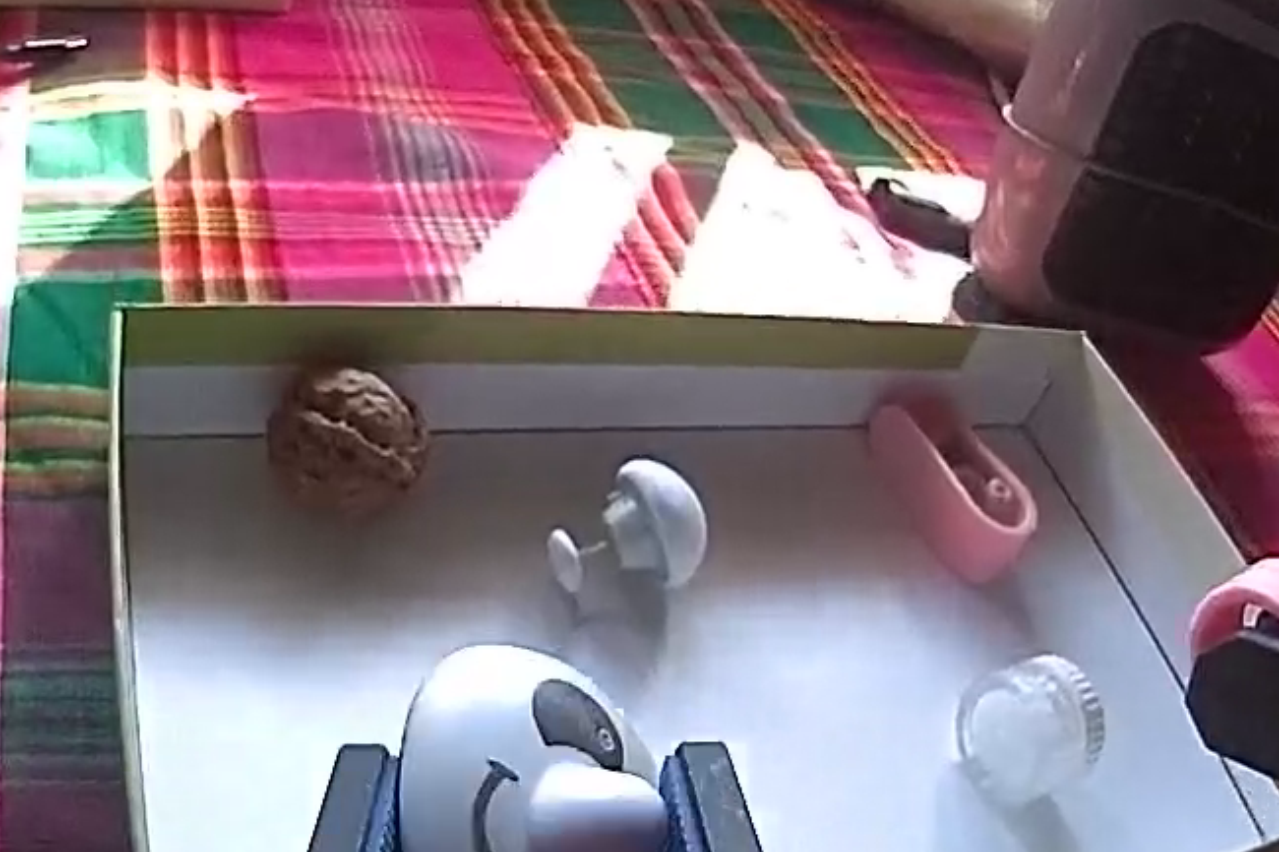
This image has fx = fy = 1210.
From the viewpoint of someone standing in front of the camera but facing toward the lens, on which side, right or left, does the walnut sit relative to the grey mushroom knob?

Right.

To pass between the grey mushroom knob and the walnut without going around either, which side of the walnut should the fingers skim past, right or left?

Right.

